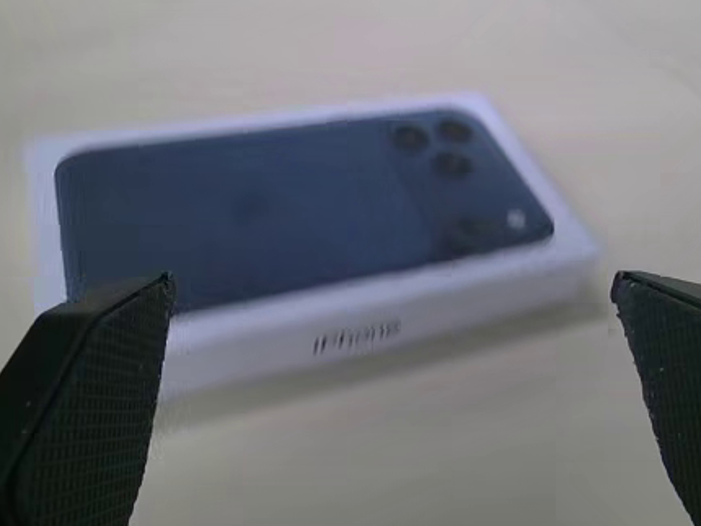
Q: What distance separates the spot at pixel (559, 228) from the camera?
A: Around 221 mm.
Q: How do the spot at pixel (685, 83) and the spot at pixel (64, 411) compare, which is closer to the camera?
A: The spot at pixel (64, 411).
Q: How far away does the spot at pixel (149, 337) sit from the point where this was shot?
A: Around 89 mm.
Q: How far is the spot at pixel (393, 380) from where the picture was taken?
A: Around 189 mm.
